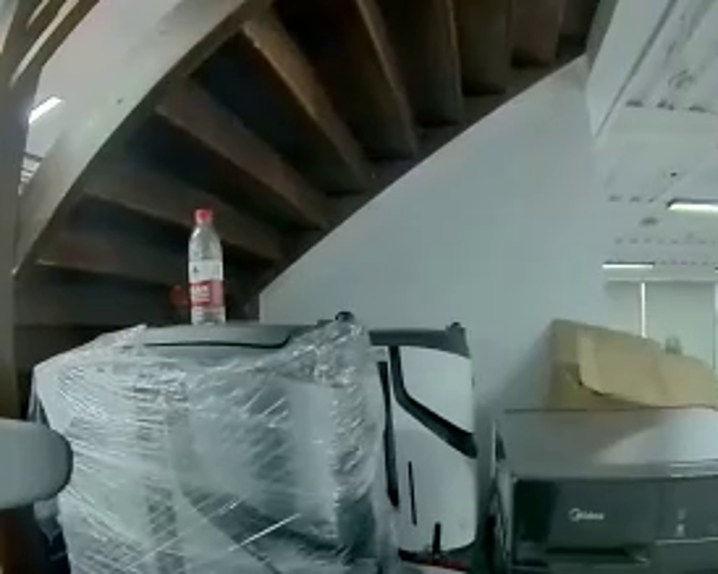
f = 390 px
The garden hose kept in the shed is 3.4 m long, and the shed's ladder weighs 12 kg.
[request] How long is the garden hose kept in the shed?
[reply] The garden hose is 3.4 m long.
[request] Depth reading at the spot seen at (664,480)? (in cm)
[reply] 40 centimeters
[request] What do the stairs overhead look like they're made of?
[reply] Dark brown wood
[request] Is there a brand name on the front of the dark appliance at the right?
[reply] Yes, it says Midea
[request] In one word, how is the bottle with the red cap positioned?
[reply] Upright
